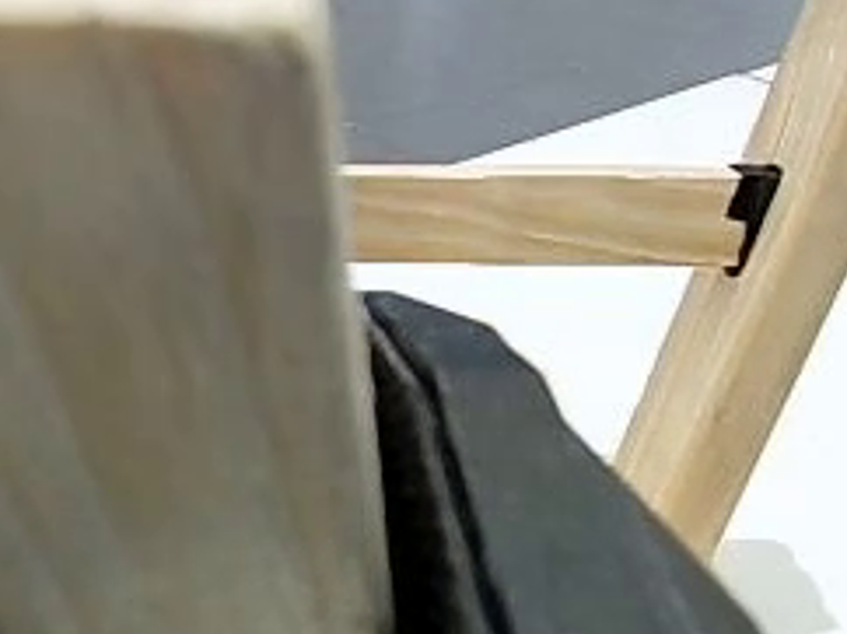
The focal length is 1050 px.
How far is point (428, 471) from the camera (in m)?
0.068
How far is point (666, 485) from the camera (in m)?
0.228
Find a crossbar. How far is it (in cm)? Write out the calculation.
Location: (530, 215)
Opposite edges: (545, 265), (546, 171)
Apparent size = √((546 - 545)² + (265 - 171)²) = 94 px
Physical size ≈ 1.9 cm
Distance from the camera = focal length · physical size / apparent size = 1050 · 1.9 / 94 = 21.2 cm
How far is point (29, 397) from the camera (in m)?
0.057
